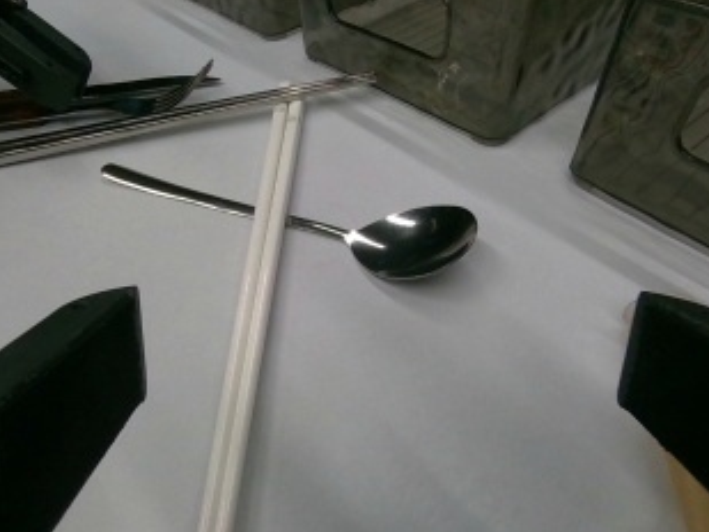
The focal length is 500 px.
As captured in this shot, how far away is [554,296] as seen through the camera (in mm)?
179

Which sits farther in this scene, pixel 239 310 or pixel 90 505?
pixel 239 310

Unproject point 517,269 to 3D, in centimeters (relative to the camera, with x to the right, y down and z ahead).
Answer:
(6.0, 0.1, 18.8)

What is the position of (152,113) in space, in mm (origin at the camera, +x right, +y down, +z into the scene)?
(-113, -85, 273)

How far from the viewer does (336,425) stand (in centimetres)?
15.1

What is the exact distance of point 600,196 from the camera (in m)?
0.211

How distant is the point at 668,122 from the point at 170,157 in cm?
21.5

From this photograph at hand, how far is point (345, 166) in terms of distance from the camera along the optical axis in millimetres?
236

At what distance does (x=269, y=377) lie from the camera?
0.163 m

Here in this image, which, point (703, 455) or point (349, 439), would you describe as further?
point (349, 439)

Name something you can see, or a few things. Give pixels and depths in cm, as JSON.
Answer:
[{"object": "shiny silver spoon", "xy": [395, 237], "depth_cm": 18.5}]

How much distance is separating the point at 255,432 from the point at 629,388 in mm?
104

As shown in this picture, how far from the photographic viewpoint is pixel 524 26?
0.655 feet

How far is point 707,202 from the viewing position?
179 mm

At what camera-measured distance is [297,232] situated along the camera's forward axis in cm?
20.8

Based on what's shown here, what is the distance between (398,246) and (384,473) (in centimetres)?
7.8

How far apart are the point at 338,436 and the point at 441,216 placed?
0.084 metres

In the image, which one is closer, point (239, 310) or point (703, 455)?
point (703, 455)
